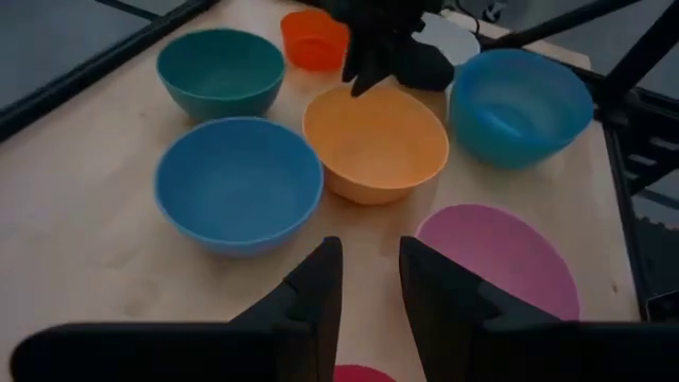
**Question:** Which vertical rule-of-thirds line is the large teal-blue bowl seen at (220, 64) farther from: left or right?
**Answer:** Right.

**Question:** If you faced the camera, which of your ears, right or left, would be nearer to the pink bowl seen at (477, 233)?
**Answer:** Left.

**Question:** Suppose the image is mirrored across its vertical midline. Is the large teal-blue bowl seen at (220, 64) then right or left of centre?
**Answer:** Right.

